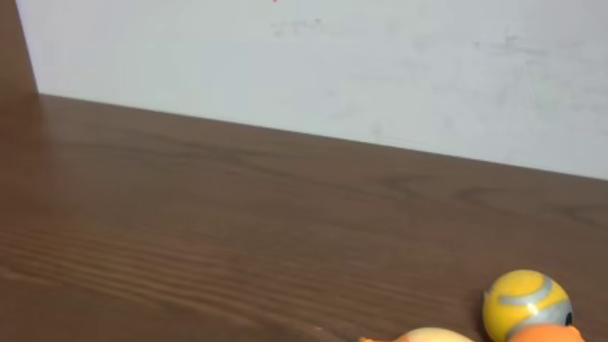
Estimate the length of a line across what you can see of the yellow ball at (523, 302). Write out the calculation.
Actual size ≈ 5.3 cm
Opposite edges: (484, 316), (563, 290)
Apparent size = √((563 − 484)² + (316 − 290)²) = 83 px
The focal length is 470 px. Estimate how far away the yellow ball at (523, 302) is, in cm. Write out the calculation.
Depth = focal length × actual size / apparent size = 470 × 5.3 / 83 = 30.0 cm
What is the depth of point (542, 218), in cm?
49.6
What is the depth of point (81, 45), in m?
0.606
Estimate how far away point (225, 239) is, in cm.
41.5
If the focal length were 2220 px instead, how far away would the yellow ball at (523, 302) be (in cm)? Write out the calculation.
Depth = focal length × actual size / apparent size = 2220 × 5.3 / 83 = 141.8 cm
